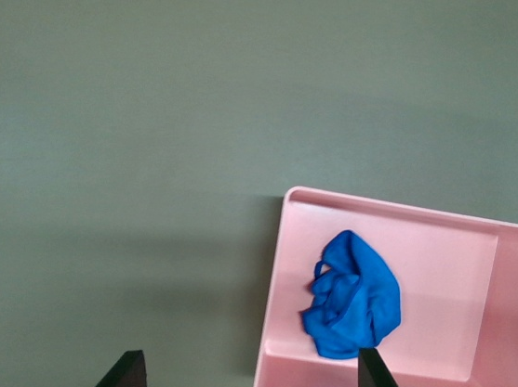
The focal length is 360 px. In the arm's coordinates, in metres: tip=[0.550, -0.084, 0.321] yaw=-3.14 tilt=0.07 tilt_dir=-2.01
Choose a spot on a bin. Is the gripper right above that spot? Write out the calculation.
Bin: at (441, 269)
Going straight down, the gripper lands at: (258, 255)
Error right in the image ≈ 0.255 m
Error up in the image ≈ -0.024 m
Image right, in the arm's axes = (cos(yaw), sin(yaw)) = (cos(-3.14), sin(-3.14)) = (-1.000, -0.002)
Image up, in the arm's axes = (-sin(yaw), cos(yaw)) = (0.002, -1.000)
Move = error right · image right + error up · image up = 0.255 · (-1.000, -0.002) + (-0.024) · (0.002, -1.000) = (-0.255, 0.023) m
Goal = tip + move = (0.550, -0.084) + (-0.255, 0.023) = (0.295, -0.061) m
Length of the move = √((-0.255)² + 0.023²) = 0.256 m
Lined up (within 0.02 m)? 0.256 ≥ 0.02, so no
